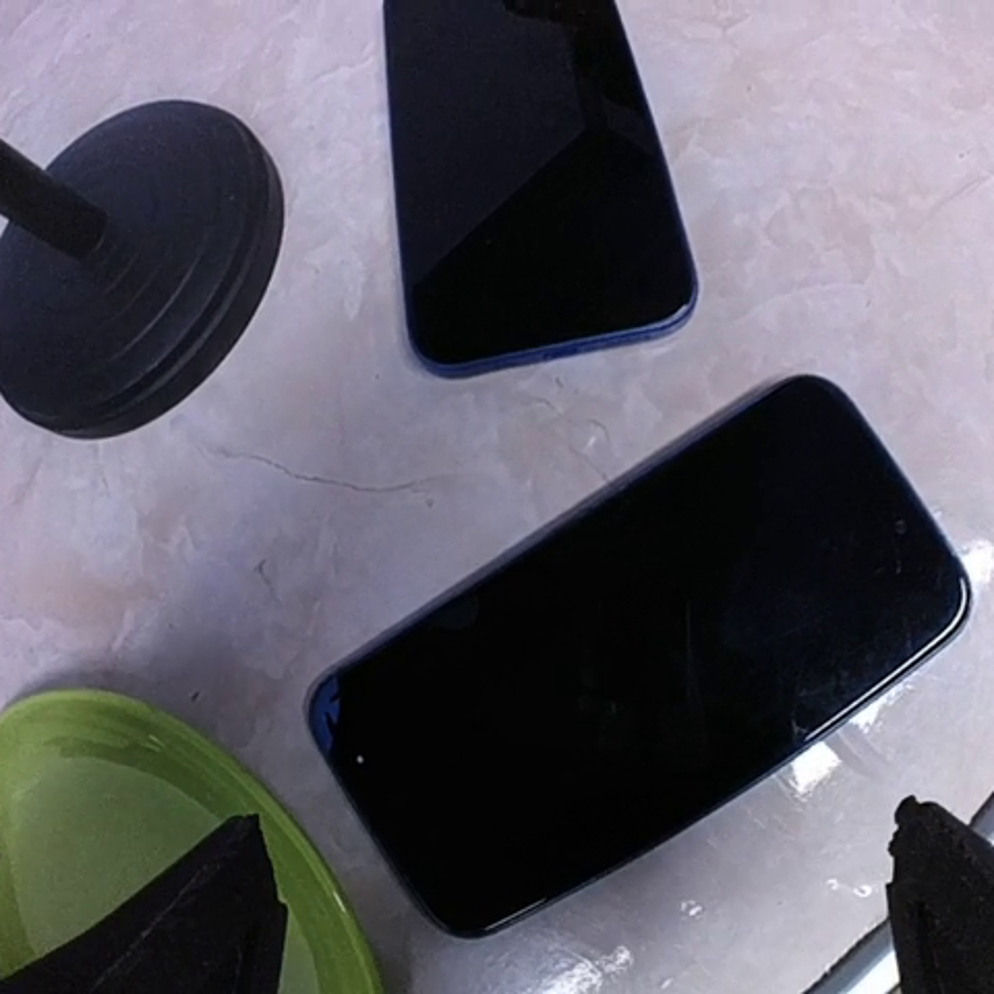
Prompt: If the robot turns its camera a little to the left, does the green plate seen at x=75, y=850 move toward the middle of the view? Format: JSON
Response: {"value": "yes"}

Prompt: For the green plate seen at x=75, y=850 to come late in a sideways sweep across the picture, which side should the sweep start on, right or left? Format: JSON
Response: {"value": "right"}

